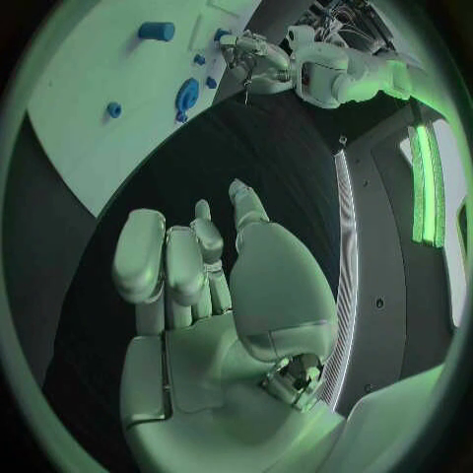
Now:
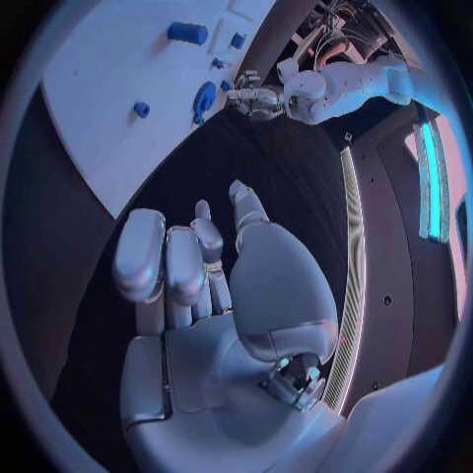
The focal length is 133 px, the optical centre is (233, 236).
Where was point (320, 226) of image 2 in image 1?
[312, 228]
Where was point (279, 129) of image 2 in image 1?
[272, 130]
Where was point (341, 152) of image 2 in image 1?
[335, 155]
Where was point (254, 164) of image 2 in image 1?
[245, 164]
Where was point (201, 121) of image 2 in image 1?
[185, 119]
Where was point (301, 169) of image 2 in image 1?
[293, 171]
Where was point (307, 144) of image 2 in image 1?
[301, 146]
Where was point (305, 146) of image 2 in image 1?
[299, 148]
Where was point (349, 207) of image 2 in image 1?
[342, 209]
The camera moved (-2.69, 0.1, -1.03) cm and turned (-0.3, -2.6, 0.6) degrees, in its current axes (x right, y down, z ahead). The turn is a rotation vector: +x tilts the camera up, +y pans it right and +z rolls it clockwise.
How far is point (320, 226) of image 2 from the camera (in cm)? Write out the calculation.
Match in image 1: (312, 228)
Lens distortion: too large to triangulate
Depth ≈ 99.9 cm
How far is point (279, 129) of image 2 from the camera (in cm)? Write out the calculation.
Match in image 1: (272, 130)
Lens distortion: too large to triangulate
Depth ≈ 107.2 cm
